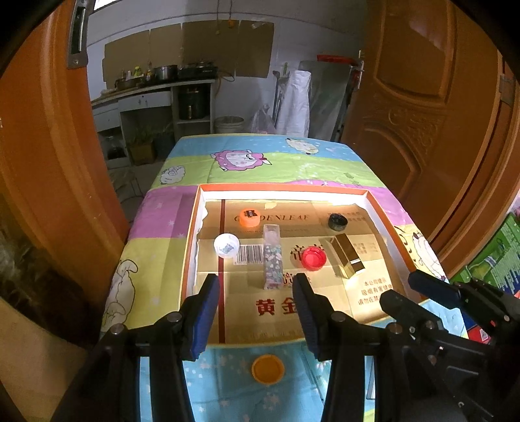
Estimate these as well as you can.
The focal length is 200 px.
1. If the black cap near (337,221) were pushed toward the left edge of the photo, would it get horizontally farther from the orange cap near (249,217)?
No.
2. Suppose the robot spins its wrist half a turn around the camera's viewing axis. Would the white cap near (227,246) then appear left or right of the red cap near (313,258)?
Right.
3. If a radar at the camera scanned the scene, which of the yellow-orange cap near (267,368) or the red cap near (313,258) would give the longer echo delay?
The red cap.
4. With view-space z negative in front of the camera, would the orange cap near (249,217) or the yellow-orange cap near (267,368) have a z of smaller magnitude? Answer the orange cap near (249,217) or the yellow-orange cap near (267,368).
The yellow-orange cap.
